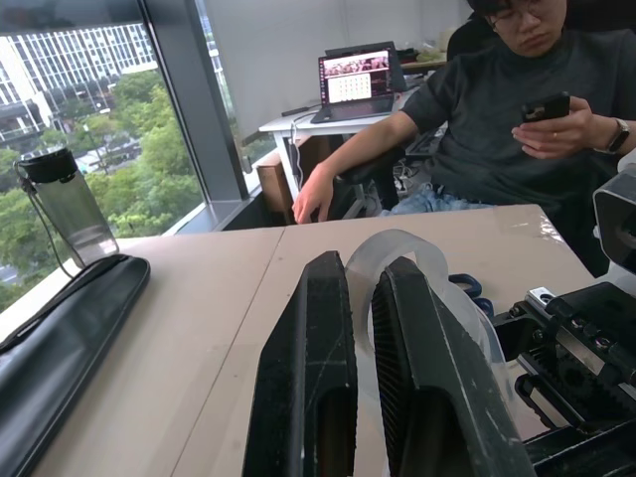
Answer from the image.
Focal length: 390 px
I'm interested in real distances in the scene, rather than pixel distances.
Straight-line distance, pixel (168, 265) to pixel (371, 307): 21.9 in.
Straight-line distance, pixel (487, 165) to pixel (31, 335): 36.2 in.
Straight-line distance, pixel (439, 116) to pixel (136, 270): 33.5 in.
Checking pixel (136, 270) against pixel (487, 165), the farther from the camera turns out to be pixel (487, 165).
